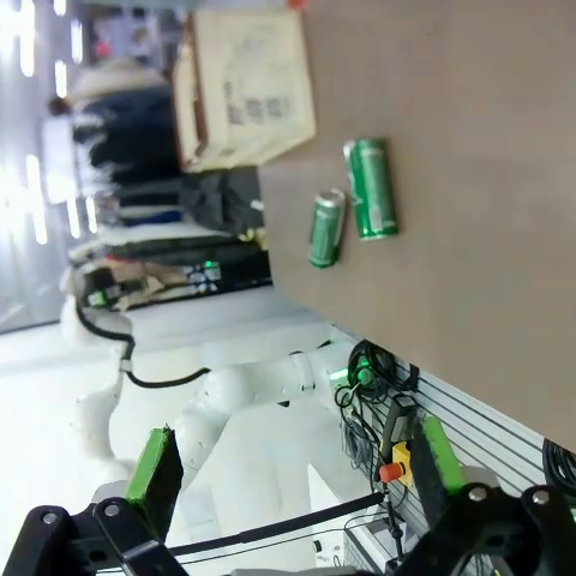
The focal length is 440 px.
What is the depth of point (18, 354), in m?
1.750
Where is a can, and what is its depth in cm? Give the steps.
Location: (366, 156)
Endpoints: (351, 191), (391, 185)
Size in pixels = sqrt((391 - 351)**2 + (191 - 185)**2) = 40 px
Real size ~ 5.1 cm
Depth = focal length * real size / size in pixels = 440 * 5.1 / 40 = 56.1 cm
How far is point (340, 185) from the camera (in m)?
0.692
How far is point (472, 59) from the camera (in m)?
0.358
